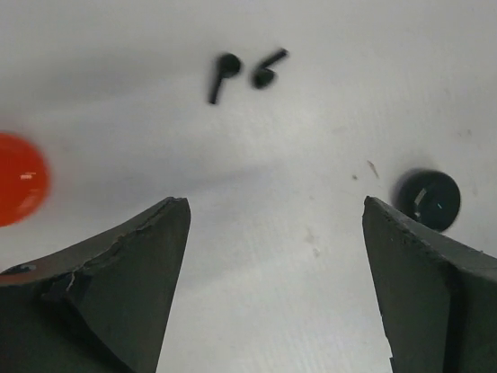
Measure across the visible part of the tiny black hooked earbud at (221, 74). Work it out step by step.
Actual size: about 2.6 cm
Endpoints: (210, 90), (235, 56)
Size in the image = sqrt((235 - 210)^2 + (90 - 56)^2) = 42 px
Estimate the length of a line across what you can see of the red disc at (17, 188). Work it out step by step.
Actual size: about 4.4 cm
Endpoints: (17, 137), (17, 221)
Size in the image = 221 - 137 = 84 px
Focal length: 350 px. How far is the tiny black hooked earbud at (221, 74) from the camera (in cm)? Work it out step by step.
Depth = focal length * actual size / size in the image = 350 * 2.6 / 42 = 21.7 cm
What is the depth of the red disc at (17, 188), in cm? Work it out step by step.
Depth = focal length * actual size / size in the image = 350 * 4.4 / 84 = 18.3 cm
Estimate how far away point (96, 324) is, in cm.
7.7
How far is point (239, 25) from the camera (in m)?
0.220
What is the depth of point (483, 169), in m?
0.286
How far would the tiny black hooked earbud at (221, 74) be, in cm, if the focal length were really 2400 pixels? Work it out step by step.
Depth = focal length * actual size / size in the image = 2400 * 2.6 / 42 = 148.6 cm
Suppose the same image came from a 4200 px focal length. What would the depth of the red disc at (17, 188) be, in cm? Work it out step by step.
Depth = focal length * actual size / size in the image = 4200 * 4.4 / 84 = 220.0 cm
